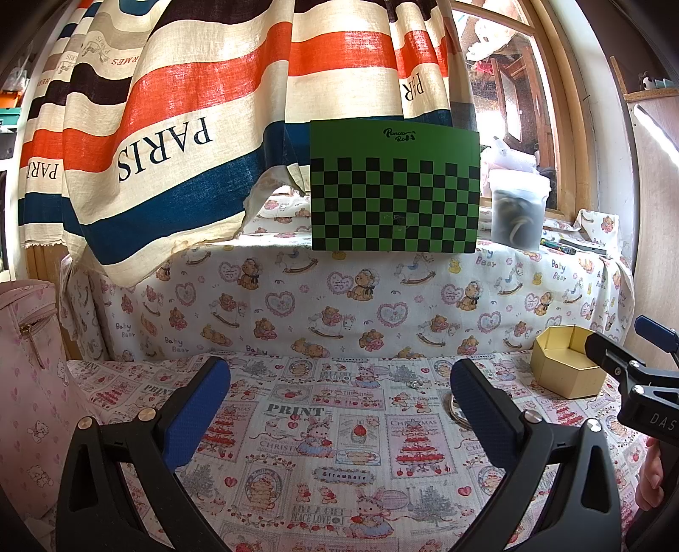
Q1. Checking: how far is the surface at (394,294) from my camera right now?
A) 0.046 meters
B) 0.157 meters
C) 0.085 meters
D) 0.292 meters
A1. D

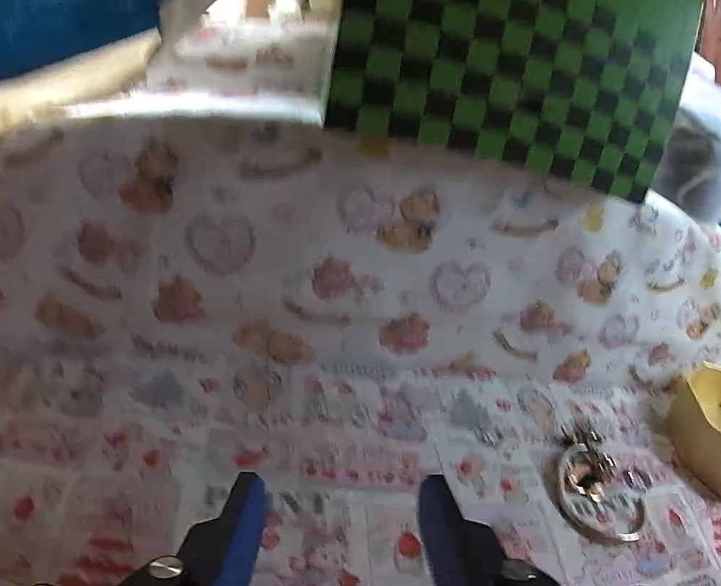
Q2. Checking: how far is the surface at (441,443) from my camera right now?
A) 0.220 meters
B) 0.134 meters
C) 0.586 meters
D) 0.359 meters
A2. A

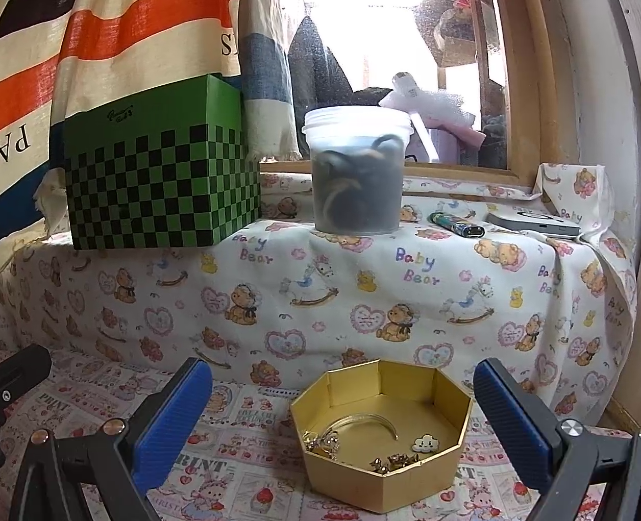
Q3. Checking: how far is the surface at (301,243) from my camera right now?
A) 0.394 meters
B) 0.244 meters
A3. B

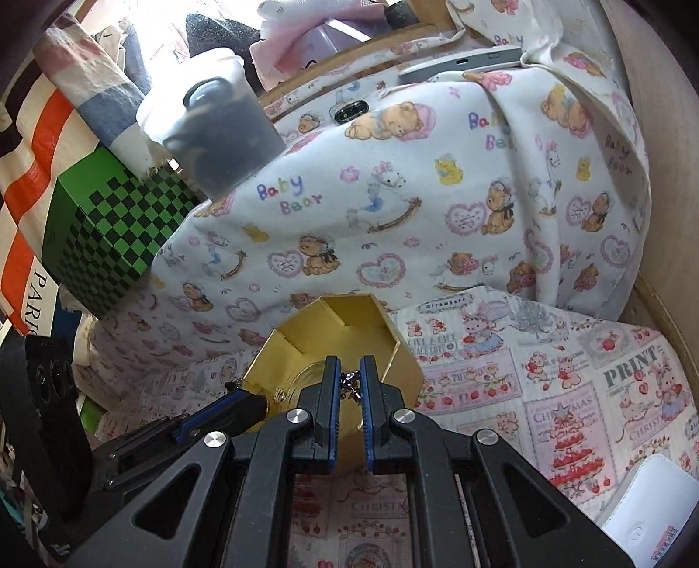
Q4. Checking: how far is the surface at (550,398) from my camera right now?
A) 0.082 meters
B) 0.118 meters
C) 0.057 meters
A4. B

